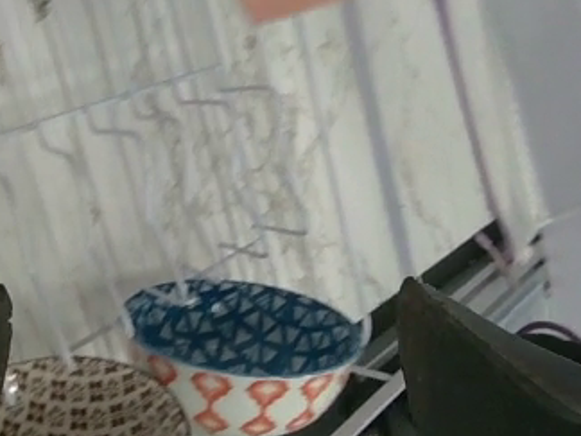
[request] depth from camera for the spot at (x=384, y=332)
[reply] 600mm.
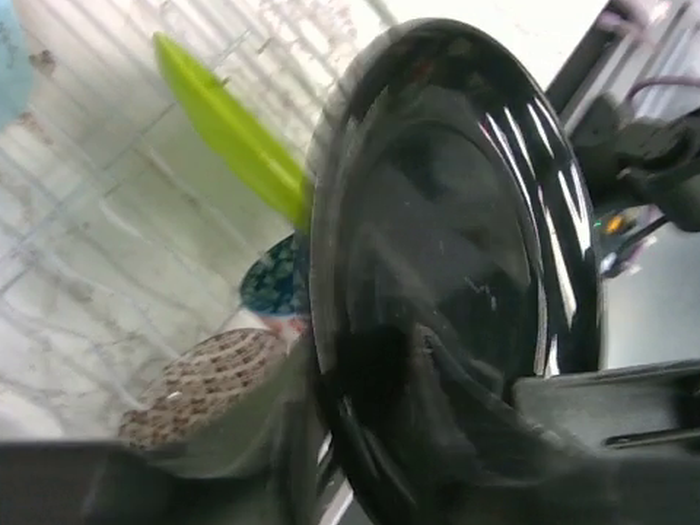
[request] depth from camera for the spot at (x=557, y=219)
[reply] 212mm.
